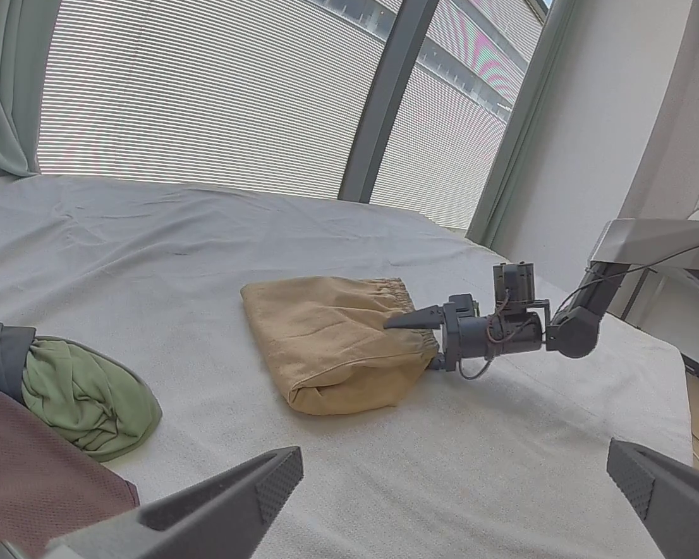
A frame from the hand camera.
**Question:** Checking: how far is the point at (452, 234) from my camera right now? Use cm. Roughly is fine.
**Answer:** I'd say 144 centimeters.

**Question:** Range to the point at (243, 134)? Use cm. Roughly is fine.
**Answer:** Depth: 123 centimeters.

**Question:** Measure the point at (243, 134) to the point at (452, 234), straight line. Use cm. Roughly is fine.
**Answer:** approx 98 centimeters

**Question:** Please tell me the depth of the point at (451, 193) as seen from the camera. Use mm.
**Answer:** Approximately 1926 millimeters.

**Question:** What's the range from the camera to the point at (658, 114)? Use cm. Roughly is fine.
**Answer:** Depth: 122 centimeters.

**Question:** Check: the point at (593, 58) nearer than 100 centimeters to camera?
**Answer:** nope

